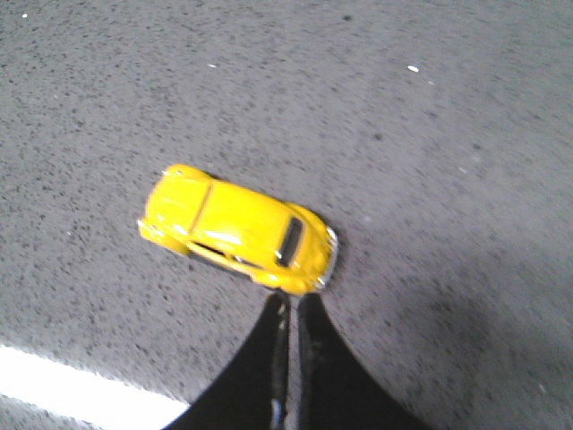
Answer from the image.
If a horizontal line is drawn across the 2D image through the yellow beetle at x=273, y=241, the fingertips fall below it.
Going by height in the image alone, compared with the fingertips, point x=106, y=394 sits lower.
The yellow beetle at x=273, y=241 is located 10.6cm from the end effector's fingertips.
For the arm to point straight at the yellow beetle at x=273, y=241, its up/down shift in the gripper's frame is 2.4cm down.
